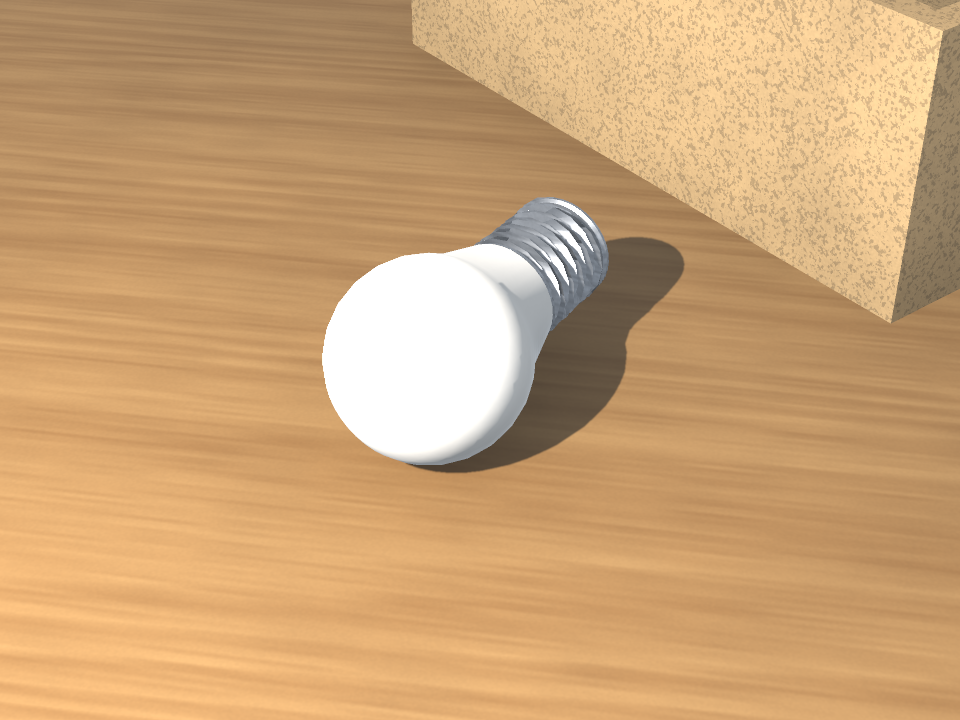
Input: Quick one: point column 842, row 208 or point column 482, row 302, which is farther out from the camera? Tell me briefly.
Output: It's point column 842, row 208.
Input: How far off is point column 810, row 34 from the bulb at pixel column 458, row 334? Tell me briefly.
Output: Just about 12.1 cm.
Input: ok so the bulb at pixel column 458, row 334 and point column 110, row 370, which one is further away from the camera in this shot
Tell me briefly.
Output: Point column 110, row 370, by depth.
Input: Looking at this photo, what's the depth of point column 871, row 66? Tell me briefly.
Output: Looks like 35.6 cm.
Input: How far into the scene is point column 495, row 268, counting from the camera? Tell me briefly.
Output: The camera is 33.0 cm from point column 495, row 268.
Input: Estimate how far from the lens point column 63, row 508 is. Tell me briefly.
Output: About 32.6 cm.
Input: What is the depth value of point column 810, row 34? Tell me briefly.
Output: Looks like 36.7 cm.
